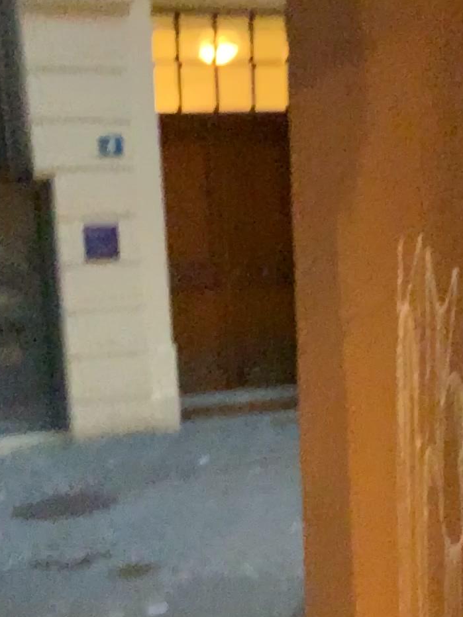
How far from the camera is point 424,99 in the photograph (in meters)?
1.87

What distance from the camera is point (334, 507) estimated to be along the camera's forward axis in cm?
254

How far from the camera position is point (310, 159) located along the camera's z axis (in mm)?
2560

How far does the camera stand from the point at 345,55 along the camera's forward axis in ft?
7.57

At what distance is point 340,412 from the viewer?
246 centimetres

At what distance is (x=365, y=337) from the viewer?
2.27m
